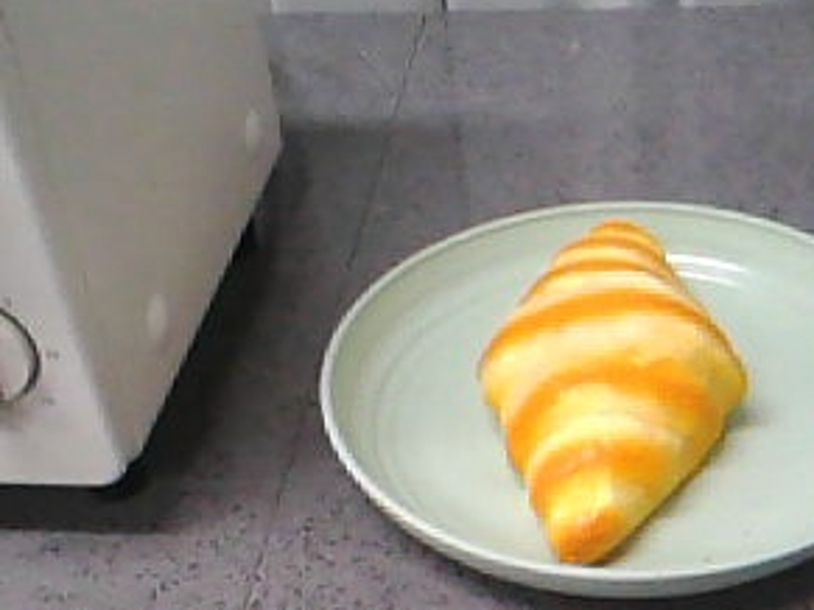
In reality, the bread at <613, 381> is 75 mm wide.
